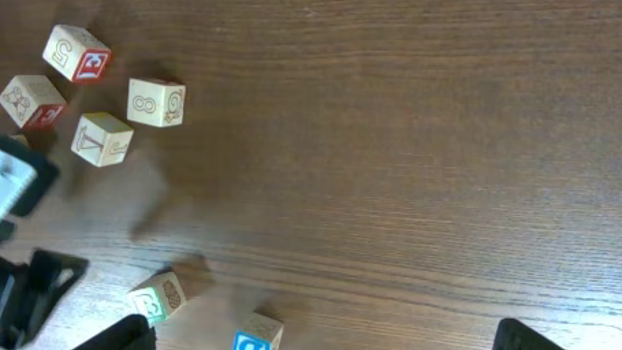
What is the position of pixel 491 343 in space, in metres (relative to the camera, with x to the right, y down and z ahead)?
(0.132, 0.123, 0.319)

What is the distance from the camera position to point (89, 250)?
40.5cm

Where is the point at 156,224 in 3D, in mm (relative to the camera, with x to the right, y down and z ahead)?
(-131, 42, 379)

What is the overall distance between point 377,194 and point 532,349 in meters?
0.24

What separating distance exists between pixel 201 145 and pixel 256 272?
0.11m

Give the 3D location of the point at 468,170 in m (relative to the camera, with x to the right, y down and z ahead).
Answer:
(0.108, -0.003, 0.301)

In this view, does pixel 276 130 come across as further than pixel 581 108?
Yes

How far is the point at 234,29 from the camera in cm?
32.8

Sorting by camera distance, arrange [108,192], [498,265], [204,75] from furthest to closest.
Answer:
[108,192] → [204,75] → [498,265]

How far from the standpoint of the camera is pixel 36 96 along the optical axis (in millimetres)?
354

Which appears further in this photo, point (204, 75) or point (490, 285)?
point (204, 75)

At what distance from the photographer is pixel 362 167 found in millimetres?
321

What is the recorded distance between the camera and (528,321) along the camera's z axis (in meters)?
0.31

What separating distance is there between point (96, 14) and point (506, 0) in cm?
30.7

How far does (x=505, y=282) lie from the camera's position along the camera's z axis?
1.011 ft

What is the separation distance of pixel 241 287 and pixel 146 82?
177 millimetres

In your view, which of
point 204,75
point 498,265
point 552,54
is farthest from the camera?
point 204,75

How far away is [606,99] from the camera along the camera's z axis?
27.1cm

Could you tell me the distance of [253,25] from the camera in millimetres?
324

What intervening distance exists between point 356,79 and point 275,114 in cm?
6.5

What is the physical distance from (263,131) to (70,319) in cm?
27.5

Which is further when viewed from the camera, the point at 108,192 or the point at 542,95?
the point at 108,192

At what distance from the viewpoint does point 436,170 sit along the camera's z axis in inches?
12.09
